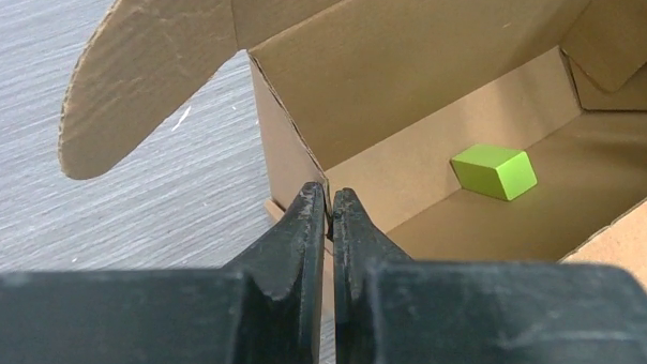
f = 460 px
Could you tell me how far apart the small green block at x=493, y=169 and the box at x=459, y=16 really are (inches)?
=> 4.4 in
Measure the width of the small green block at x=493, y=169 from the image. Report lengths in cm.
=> 3.4 cm
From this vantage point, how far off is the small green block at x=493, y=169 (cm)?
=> 29.4 cm
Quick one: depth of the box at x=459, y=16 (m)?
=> 0.223 m
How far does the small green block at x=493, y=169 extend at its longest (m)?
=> 0.054 m
